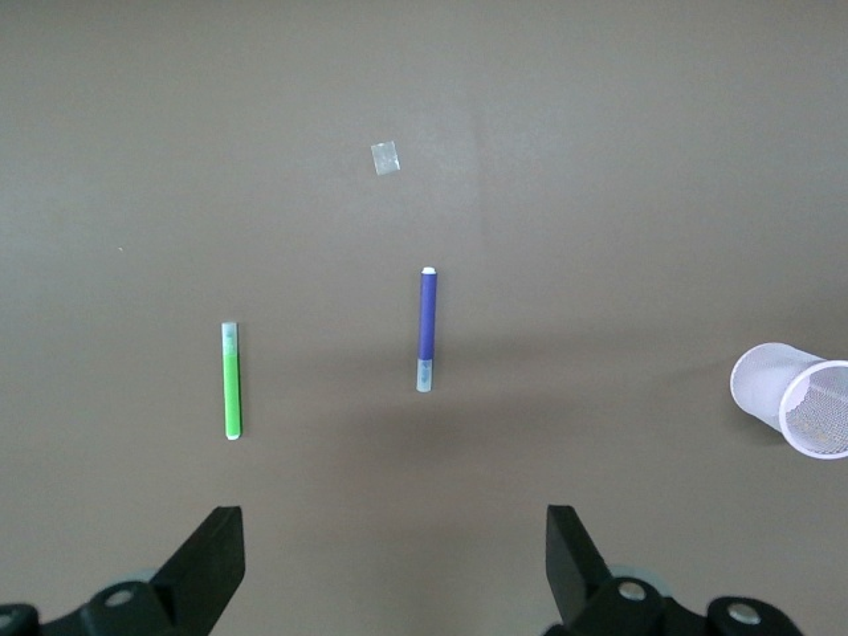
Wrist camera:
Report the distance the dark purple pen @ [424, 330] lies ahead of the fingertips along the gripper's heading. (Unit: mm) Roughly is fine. ~384 mm
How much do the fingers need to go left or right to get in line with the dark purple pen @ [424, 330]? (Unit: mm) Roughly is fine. right by 6 mm
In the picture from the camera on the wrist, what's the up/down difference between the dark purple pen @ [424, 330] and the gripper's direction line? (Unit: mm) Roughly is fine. up by 21 mm
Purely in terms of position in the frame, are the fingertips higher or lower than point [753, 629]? higher
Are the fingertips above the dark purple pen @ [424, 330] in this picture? no
